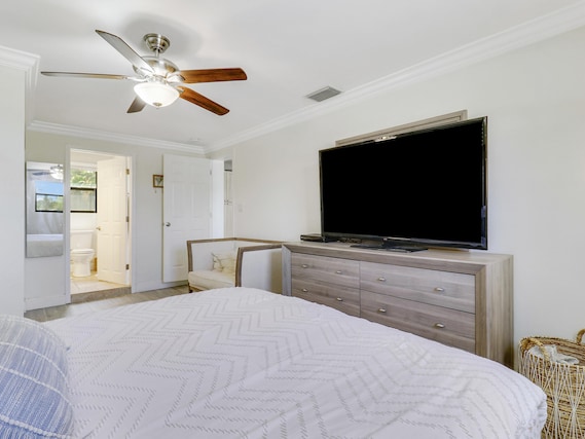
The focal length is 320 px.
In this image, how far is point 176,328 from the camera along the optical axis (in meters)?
1.29

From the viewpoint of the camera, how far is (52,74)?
1933 mm

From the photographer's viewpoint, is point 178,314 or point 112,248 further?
point 112,248

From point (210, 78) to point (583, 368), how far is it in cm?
263

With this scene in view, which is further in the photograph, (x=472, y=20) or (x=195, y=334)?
(x=472, y=20)

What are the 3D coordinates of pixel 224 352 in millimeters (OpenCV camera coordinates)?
(-235, 456, 1078)

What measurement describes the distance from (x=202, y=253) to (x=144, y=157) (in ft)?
6.61

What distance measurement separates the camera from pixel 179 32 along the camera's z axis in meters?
2.06

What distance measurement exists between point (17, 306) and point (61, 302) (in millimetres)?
2013

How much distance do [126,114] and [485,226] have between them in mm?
3771

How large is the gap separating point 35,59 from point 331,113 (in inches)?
102

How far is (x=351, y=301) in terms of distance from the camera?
8.21 ft

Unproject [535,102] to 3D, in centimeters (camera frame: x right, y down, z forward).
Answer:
(156, -76, 211)

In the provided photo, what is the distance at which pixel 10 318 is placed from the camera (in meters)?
0.99

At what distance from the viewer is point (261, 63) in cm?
251

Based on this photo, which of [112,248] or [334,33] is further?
[112,248]

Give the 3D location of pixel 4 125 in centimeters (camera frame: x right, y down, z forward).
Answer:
(-219, -71, 231)

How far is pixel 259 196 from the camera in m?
4.26

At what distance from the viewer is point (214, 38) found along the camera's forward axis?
7.05 feet

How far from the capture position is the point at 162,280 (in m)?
4.86

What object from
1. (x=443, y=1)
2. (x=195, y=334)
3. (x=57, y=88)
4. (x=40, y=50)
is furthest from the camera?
(x=57, y=88)

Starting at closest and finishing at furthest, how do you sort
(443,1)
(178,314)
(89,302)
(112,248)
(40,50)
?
(178,314) < (443,1) < (40,50) < (89,302) < (112,248)

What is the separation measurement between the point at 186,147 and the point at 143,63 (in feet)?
11.3
